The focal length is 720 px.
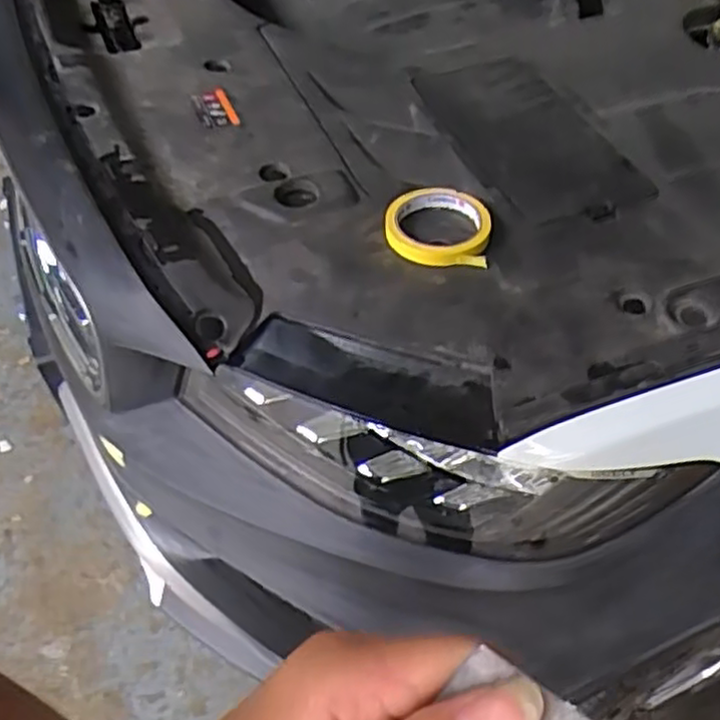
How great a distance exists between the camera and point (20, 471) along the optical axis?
1.704 m

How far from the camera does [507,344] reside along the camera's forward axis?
593mm

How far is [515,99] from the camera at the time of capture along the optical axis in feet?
2.862

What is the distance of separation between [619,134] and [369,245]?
0.330 metres

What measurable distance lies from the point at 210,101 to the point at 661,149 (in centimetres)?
52.0

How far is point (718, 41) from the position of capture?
949mm

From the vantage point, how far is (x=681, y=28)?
98.7 cm

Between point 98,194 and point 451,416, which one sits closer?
point 451,416

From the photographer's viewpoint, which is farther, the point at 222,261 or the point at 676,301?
the point at 222,261

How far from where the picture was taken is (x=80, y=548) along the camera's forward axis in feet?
5.093

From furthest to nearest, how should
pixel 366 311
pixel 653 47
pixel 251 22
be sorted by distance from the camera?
pixel 251 22
pixel 653 47
pixel 366 311

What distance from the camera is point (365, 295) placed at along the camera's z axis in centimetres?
66.4

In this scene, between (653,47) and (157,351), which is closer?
(157,351)

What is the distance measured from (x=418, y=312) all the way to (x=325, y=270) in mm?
114

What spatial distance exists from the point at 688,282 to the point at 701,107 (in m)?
0.335

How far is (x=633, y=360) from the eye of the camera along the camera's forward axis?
56.8 cm

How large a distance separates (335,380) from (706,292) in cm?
33.4

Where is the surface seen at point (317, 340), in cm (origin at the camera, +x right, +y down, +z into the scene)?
(-3.6, -1.6, 65.4)

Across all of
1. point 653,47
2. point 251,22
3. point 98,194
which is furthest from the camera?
point 251,22

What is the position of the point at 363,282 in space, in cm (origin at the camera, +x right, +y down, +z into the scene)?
(0.5, -7.0, 67.4)

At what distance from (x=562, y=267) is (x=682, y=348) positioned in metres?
0.144

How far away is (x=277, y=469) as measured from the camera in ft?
2.338

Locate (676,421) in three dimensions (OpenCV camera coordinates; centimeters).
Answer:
(23.7, 4.6, 52.1)
